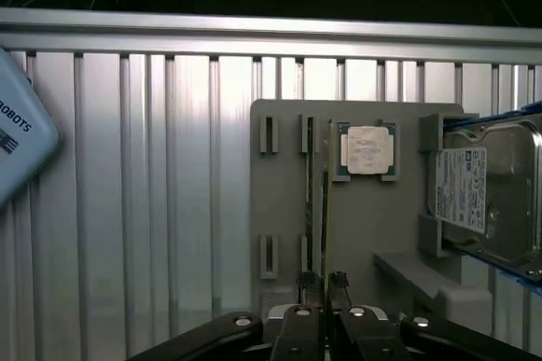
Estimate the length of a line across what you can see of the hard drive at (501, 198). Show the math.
Physical size ≈ 9.8 cm
Endpoints: (501, 119), (501, 268)
Apparent size = 268 − 119 = 149 px
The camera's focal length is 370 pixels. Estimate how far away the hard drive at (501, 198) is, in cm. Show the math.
Depth = focal length × physical size ÷ apparent size = 370 × 9.8 ÷ 149 = 24.3 cm
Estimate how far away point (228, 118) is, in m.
0.333
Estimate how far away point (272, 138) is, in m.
0.311
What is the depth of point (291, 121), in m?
0.332
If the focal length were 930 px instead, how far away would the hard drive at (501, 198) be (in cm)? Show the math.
Depth = focal length × physical size ÷ apparent size = 930 × 9.8 ÷ 149 = 61.2 cm
